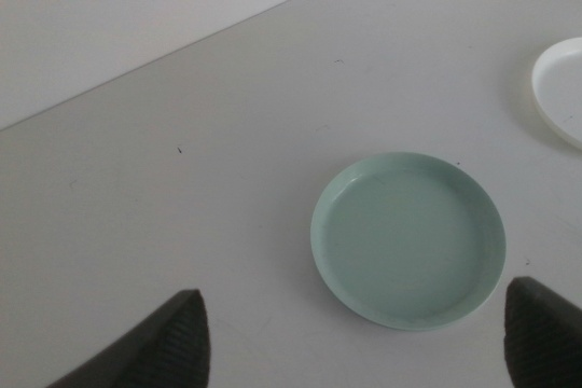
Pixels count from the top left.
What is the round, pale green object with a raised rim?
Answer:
A shallow dish
With the gripper opened to 30 cm, will the green bowl at pixel (407,239) fit between the fingers?
Answer:
yep
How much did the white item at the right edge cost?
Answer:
The photo doesn't show what it cost, so I can't tell.
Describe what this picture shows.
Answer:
A pale green round dish sits on a light, speckled surface between two dark gripper fingers, with part of a white round dish at the right edge.
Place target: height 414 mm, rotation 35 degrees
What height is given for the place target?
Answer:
The place target's height is 414 mm.
